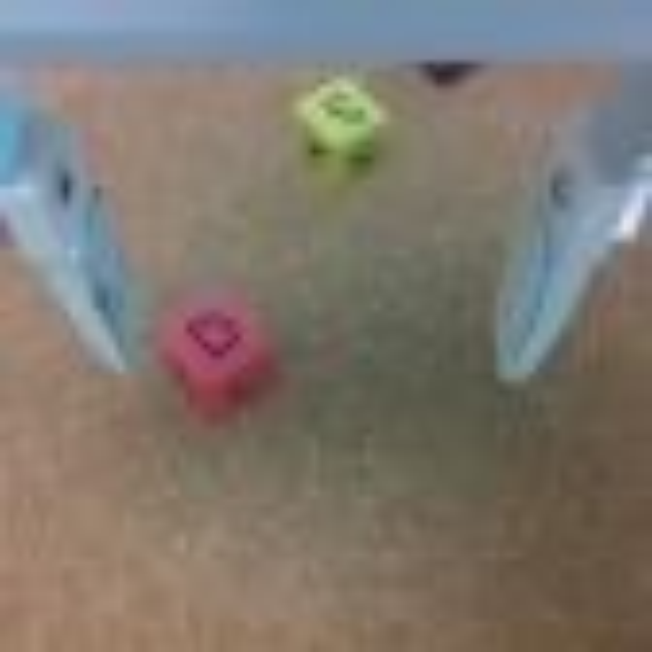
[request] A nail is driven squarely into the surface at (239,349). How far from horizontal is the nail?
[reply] 90 deg
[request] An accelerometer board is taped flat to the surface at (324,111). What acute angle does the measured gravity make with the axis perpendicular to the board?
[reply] 4 deg
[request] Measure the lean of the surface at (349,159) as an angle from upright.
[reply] 0 deg
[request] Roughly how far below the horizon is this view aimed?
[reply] 59 deg
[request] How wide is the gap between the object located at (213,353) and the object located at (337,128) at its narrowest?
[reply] 10 cm
